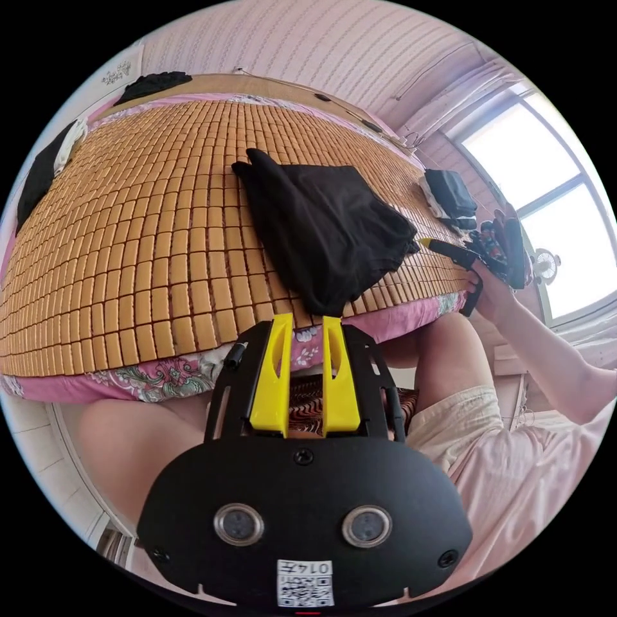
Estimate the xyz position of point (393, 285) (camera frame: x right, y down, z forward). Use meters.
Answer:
(0.162, -0.057, 0.325)

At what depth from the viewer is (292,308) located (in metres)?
0.23

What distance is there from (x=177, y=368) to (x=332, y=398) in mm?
186

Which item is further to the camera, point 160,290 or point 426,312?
point 426,312

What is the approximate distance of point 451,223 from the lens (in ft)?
1.96

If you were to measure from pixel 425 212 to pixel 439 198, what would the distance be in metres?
0.14

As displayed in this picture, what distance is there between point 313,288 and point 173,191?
0.27m

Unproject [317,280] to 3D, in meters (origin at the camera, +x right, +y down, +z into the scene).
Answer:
(0.010, -0.043, 0.228)

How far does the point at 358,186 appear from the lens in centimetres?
37.5

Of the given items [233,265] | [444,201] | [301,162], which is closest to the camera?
[233,265]

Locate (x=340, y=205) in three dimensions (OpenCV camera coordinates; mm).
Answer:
(62, -216, 321)

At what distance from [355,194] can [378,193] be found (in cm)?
12.9

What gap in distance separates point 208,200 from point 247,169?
0.09 meters

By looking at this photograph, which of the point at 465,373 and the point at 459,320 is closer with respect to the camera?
the point at 465,373

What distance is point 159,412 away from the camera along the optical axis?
168mm

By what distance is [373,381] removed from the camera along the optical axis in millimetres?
76

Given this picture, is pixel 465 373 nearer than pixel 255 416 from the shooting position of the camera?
No

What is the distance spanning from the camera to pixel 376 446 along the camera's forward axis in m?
0.05

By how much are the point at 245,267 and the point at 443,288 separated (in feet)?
1.68

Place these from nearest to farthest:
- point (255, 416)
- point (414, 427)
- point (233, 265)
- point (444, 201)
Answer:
point (255, 416) < point (233, 265) < point (414, 427) < point (444, 201)

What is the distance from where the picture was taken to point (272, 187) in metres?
0.22

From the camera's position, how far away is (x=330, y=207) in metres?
0.29

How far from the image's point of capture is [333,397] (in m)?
0.07
